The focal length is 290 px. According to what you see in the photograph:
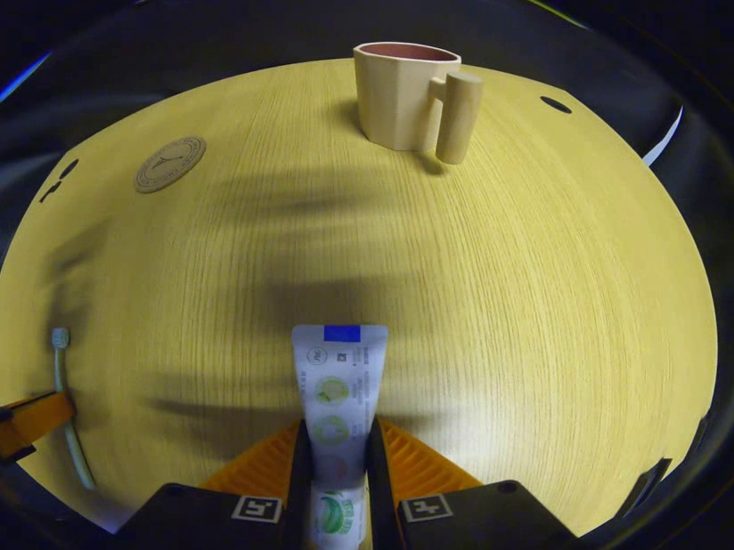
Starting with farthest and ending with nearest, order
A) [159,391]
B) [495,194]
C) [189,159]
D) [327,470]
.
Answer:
[189,159]
[495,194]
[159,391]
[327,470]

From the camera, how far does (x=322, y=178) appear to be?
212 millimetres

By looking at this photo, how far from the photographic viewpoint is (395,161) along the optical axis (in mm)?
220

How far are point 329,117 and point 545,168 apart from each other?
22.2 cm

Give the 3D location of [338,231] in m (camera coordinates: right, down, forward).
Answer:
(-0.019, -0.033, 0.190)

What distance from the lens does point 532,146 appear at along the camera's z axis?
239 mm

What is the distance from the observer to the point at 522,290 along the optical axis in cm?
17.2

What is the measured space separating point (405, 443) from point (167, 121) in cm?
49.6

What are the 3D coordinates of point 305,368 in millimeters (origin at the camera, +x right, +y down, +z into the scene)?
(-24, 42, 106)

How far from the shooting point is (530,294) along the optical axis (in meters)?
0.171

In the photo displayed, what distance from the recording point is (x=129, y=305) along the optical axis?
0.546 ft

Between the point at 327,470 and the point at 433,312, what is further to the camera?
the point at 433,312

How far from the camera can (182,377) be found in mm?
146

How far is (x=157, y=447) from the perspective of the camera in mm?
122

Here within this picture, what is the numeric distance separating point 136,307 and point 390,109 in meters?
0.259

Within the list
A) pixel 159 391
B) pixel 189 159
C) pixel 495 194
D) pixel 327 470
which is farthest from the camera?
pixel 189 159

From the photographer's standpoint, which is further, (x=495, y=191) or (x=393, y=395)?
(x=495, y=191)

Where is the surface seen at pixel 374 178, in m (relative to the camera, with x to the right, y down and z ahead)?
(0.007, -0.085, 0.211)

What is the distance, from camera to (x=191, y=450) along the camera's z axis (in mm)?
125

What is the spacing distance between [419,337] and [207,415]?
14.1cm

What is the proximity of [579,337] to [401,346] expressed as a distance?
0.435ft

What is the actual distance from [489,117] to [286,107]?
0.228 m

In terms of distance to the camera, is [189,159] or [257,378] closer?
[257,378]
